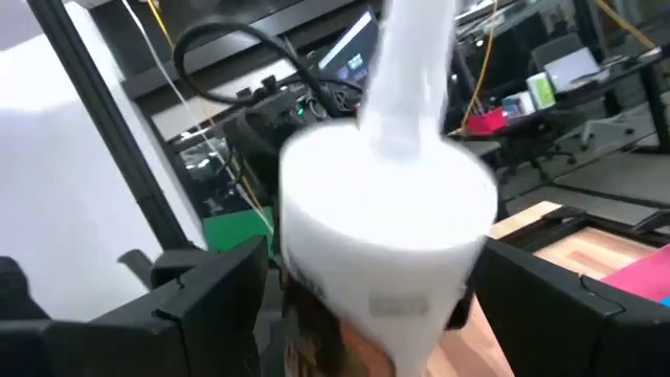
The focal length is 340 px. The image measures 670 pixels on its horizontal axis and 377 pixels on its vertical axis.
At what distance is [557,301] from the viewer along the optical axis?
0.223 ft

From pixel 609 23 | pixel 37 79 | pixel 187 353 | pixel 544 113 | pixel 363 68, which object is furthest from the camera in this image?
pixel 609 23

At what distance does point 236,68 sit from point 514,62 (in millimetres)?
2918

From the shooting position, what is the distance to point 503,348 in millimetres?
87

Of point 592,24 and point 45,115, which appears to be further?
point 592,24

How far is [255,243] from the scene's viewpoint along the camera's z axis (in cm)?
9.6

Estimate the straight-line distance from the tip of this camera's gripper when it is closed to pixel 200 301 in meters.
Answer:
0.06

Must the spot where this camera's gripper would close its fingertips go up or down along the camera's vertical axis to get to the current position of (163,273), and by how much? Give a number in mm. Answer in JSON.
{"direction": "down", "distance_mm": 26}

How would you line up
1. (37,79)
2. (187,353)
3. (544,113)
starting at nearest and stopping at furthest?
(187,353) < (544,113) < (37,79)

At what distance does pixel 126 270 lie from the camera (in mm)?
2827

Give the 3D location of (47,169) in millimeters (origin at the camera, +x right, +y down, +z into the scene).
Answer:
(-2330, -157, 2661)

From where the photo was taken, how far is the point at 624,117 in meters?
3.62

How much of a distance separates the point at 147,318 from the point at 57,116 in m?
3.48

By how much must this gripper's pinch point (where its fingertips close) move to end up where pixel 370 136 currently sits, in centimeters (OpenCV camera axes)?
(-0.3, -3.2, -2.4)

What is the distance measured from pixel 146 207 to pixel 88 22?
12.275 ft

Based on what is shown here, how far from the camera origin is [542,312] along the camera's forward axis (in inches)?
2.86

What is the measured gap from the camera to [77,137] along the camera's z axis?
2.71m

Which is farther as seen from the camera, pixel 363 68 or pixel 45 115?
pixel 45 115

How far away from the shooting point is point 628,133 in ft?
10.52

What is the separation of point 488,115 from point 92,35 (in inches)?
144.73

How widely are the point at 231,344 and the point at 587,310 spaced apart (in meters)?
0.07

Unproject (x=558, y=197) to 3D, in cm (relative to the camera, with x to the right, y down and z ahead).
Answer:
(173.5, 6.8, 268.5)

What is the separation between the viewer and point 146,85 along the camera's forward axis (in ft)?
11.03

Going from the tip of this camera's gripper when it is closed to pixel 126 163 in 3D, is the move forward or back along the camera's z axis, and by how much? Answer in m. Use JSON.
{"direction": "forward", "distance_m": 0.491}

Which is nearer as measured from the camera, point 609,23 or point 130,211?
point 130,211

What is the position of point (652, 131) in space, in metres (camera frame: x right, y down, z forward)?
(2.818, -0.520, 3.035)

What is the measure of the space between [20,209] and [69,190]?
0.36 metres
